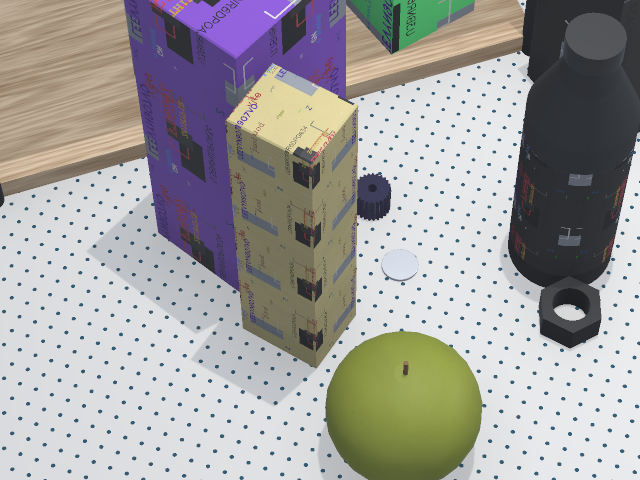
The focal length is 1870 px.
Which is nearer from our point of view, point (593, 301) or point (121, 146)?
point (593, 301)

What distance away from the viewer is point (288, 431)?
100.8cm

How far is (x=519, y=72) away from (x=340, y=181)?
262 mm

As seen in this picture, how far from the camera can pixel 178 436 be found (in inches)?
39.65

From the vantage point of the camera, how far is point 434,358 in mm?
949

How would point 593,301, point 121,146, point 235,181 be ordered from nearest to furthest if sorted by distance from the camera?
point 235,181
point 593,301
point 121,146

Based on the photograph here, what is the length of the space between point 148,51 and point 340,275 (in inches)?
6.24

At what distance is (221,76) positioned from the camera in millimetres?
896

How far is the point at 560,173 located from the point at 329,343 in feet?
0.53

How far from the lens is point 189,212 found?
3.379ft

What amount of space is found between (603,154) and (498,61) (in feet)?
0.69

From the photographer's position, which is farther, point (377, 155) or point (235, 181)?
point (377, 155)

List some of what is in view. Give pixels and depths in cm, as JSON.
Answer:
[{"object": "coin", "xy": [399, 265], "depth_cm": 106.4}, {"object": "gear", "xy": [373, 197], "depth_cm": 107.1}]

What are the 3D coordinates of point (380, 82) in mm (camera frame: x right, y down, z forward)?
(36, -95, 1131)

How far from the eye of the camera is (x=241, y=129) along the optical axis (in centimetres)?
88.3

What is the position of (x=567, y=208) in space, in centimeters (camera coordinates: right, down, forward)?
(13.1, -1.7, 99.0)

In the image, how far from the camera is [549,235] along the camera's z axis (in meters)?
1.01

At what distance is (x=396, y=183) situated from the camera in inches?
43.25
